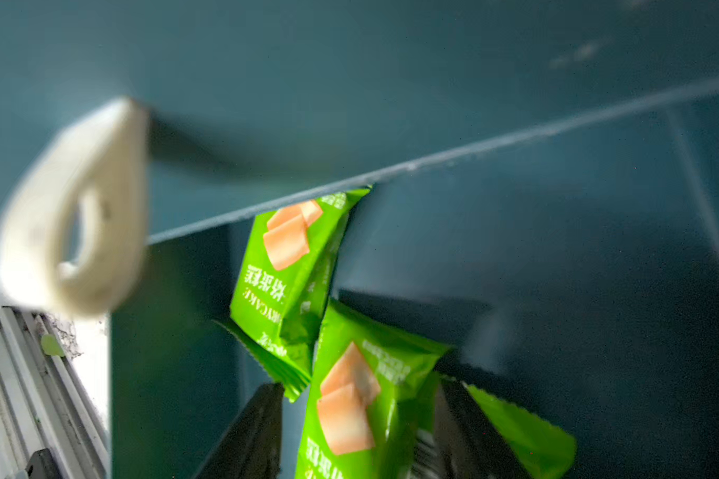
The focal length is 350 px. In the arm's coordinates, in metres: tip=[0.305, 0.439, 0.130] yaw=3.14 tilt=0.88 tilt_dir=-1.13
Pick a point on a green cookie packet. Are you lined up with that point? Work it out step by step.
Green cookie packet: pixel (348, 416)
Going straight down, the gripper lands at: (357, 404)
Gap right in the image: about -0.002 m
Gap up in the image: about -0.003 m
Image right, in the arm's axes = (cos(yaw), sin(yaw)) = (cos(3.14), sin(3.14)) = (-1.000, 0.002)
Image up, in the arm's axes = (-sin(yaw), cos(yaw)) = (-0.002, -1.000)
Move = gap right * image right + gap up * image up = -0.002 * (-1.000, 0.002) + (-0.003) * (-0.002, -1.000) = (0.002, 0.003) m
New position = tip + move = (0.305, 0.439) + (0.002, 0.003) = (0.307, 0.442) m
Length of the move = sqrt(0.002^2 + 0.003^2) = 0.004 m
Lined up (within 0.02 m)? 0.004 < 0.02, so yes
